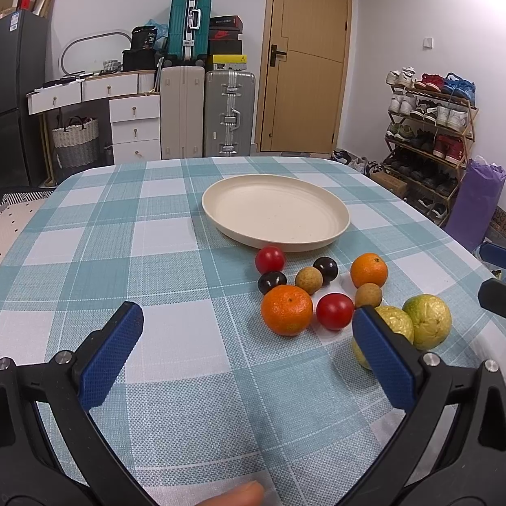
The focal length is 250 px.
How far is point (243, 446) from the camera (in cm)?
13.0
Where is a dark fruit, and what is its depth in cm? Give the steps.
Location: (273, 278)
Edge pixels: (257, 287), (284, 274)
Apparent size = √((284 - 257)² + (287 - 274)²) = 30 px
True size ≈ 3.0 cm
Depth = focal length × true size / apparent size = 250 × 3.0 / 30 = 25.0 cm
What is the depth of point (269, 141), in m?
2.621
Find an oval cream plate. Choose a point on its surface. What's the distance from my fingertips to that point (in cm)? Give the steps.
Where the fingertips would meet: pixel (246, 297), depth ≈ 13.1 cm
Oval cream plate: pixel (291, 214), depth ≈ 41.4 cm
Ahead = object depth - fingertip depth = 41.4 - 13.1 = 28.3 cm
Right of the fingertips ≈ 7.4 cm
Down from the fingertips ≈ -6.4 cm
Distance = √(ahead² + right² + down²) = √(28.3² + 7.4² + (-6.4)²) = 29.9 cm
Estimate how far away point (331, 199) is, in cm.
42.6
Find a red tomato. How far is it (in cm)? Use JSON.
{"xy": [334, 311], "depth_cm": 21.4}
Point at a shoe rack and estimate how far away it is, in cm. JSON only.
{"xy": [417, 185], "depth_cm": 165.5}
